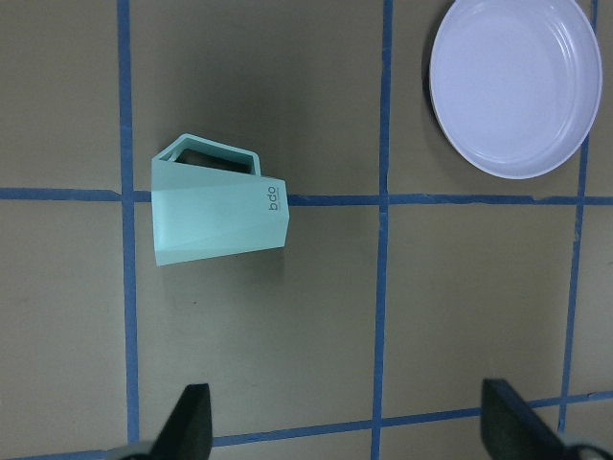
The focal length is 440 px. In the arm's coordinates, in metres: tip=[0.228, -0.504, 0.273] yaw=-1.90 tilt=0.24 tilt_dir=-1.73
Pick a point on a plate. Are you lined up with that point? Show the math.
Plate: at (515, 66)
Going straight down, the gripper lands at: (257, 272)
Gap right in the image ≈ 0.274 m
Gap up in the image ≈ 0.203 m
Image right, in the arm's axes = (cos(yaw), sin(yaw)) = (cos(-1.90), sin(-1.90)) = (-0.323, -0.946)
Image up, in the arm's axes = (-sin(yaw), cos(yaw)) = (0.946, -0.323)
Move = gap right × image right + gap up × image up = 0.274 × (-0.323, -0.946) + 0.203 × (0.946, -0.323) = (0.104, -0.325) m
New position = tip + move = (0.228, -0.504) + (0.104, -0.325) = (0.332, -0.829) m
Distance to move = √(0.104² + (-0.325)²) = 0.341 m
Lined up (within 0.02 m)? 0.341 ≥ 0.02, so no
